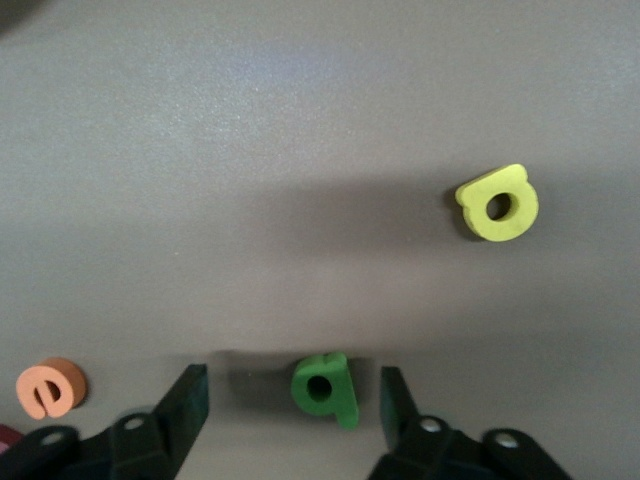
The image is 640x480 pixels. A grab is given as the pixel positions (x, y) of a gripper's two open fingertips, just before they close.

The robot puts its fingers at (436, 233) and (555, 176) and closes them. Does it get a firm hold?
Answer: Yes

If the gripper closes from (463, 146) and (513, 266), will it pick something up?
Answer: Yes

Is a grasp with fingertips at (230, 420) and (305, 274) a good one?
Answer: No

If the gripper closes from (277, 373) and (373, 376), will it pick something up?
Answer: Yes

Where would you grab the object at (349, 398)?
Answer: [[270, 392], [380, 384]]

